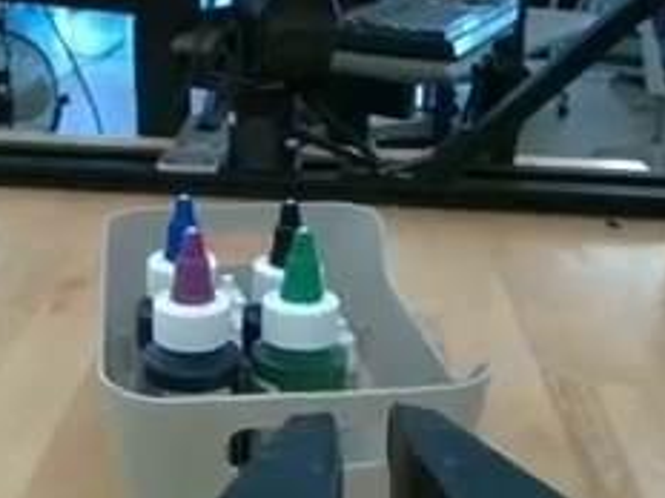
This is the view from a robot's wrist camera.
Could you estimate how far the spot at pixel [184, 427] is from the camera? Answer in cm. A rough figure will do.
Roughly 30cm from the viewpoint.
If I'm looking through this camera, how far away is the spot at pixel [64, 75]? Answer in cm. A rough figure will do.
Maybe 330cm.
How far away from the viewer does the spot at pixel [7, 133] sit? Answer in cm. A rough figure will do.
The spot at pixel [7, 133] sits about 90cm away.
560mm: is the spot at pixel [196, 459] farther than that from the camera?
no
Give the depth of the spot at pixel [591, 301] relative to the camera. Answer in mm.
About 611mm from the camera.
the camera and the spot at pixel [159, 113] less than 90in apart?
yes
